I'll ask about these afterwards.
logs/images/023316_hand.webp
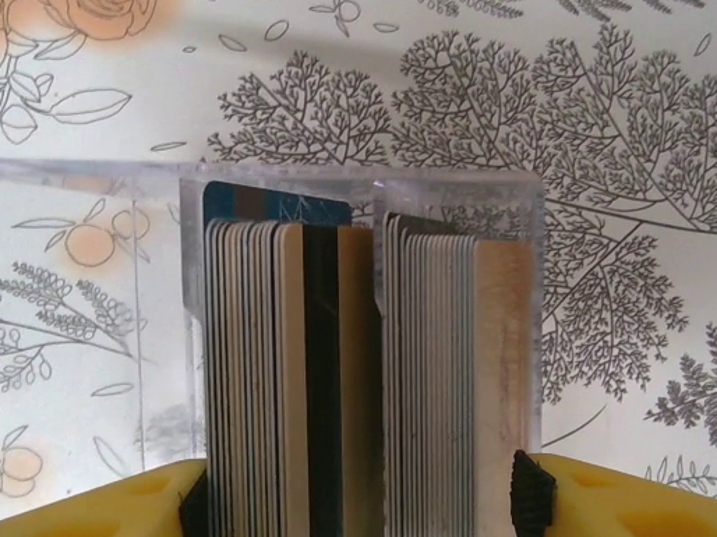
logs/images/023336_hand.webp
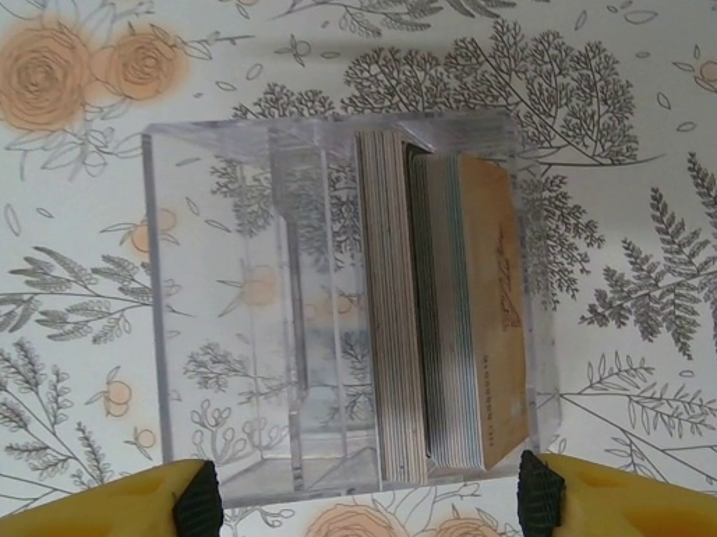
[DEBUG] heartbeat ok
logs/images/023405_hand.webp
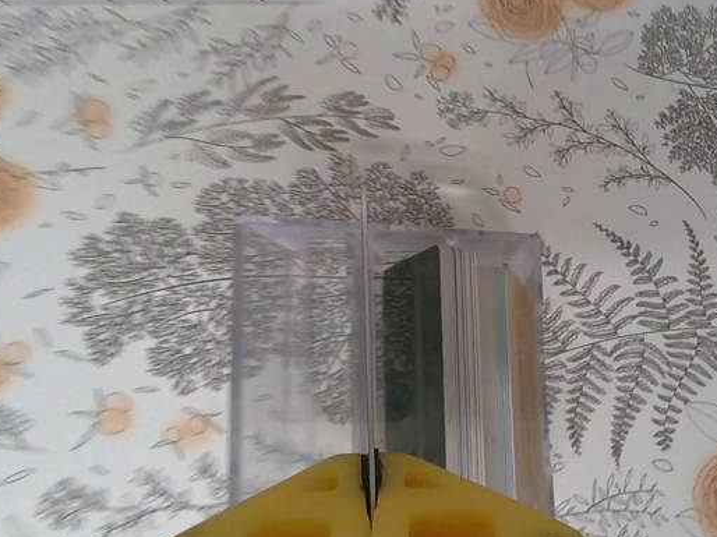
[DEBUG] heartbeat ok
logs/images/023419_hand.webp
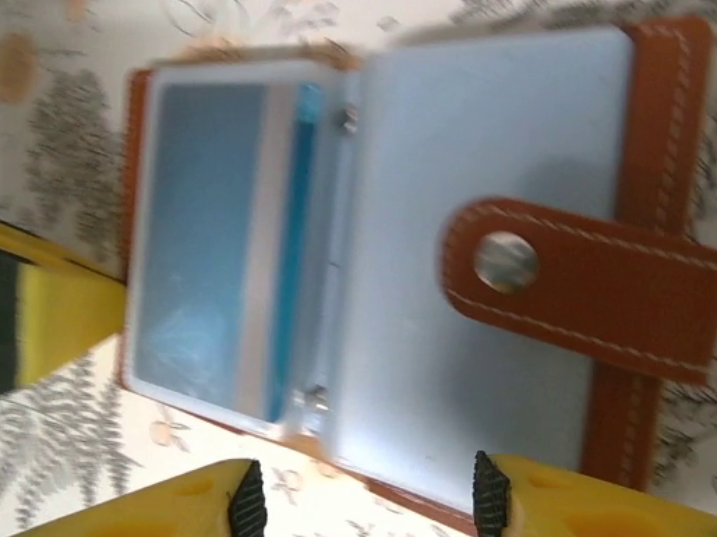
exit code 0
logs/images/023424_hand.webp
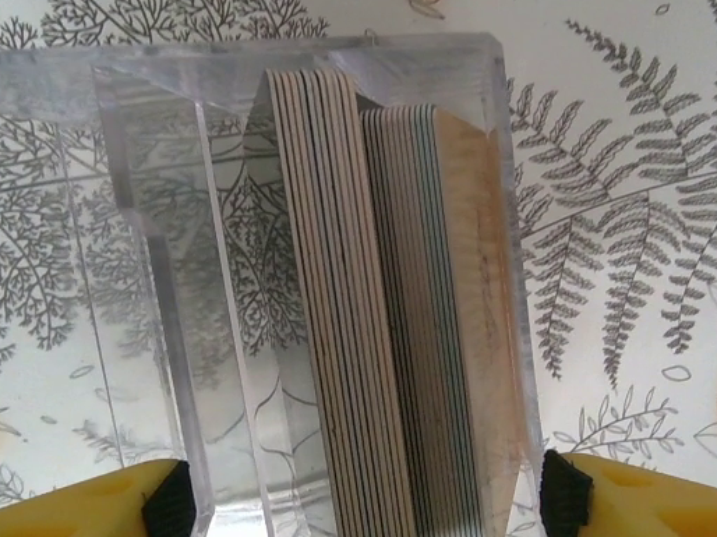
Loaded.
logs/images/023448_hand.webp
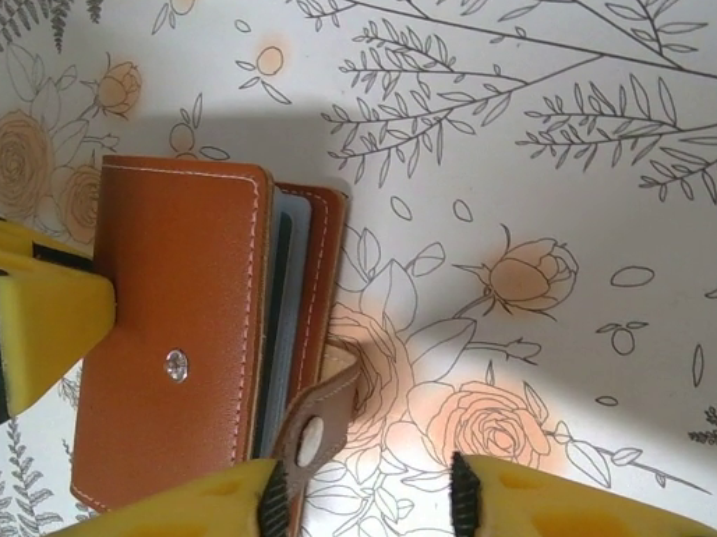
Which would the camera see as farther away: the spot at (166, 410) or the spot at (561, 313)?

the spot at (166, 410)

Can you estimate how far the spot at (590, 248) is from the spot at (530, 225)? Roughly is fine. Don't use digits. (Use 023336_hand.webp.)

two centimetres

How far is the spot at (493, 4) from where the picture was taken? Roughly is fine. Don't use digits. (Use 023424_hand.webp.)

fourteen centimetres

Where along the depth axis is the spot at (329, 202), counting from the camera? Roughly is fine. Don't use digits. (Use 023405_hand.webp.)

twenty-two centimetres

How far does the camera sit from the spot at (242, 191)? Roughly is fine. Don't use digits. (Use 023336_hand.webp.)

twenty-one centimetres

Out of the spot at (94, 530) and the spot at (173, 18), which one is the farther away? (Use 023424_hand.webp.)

the spot at (173, 18)

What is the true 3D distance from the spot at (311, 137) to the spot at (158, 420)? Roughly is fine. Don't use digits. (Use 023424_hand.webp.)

nine centimetres

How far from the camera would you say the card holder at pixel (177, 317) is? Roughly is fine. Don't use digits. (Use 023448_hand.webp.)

fourteen centimetres

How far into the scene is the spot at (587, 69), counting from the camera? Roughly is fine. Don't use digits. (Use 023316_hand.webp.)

fifteen centimetres

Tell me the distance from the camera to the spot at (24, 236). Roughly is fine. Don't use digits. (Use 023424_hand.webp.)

thirteen centimetres

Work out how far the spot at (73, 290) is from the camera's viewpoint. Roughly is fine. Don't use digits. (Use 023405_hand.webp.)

twenty-one centimetres

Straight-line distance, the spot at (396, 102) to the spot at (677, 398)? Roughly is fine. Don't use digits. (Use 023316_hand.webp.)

twelve centimetres

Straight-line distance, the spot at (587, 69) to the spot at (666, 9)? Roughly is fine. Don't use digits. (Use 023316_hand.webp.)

three centimetres

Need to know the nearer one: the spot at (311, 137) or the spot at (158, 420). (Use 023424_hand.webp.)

the spot at (311, 137)

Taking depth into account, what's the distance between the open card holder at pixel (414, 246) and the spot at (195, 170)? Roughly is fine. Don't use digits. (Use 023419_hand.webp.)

seven centimetres

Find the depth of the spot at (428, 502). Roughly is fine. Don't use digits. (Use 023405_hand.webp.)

seven centimetres

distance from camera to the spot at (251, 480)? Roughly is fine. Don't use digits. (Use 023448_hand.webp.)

eight centimetres

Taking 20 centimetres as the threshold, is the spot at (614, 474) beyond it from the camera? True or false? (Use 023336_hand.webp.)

false

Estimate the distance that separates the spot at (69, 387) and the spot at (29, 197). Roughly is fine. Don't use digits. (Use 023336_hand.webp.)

eight centimetres

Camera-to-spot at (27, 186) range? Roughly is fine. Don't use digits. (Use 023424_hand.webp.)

thirteen centimetres

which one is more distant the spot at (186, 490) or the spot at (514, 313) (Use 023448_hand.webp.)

the spot at (514, 313)

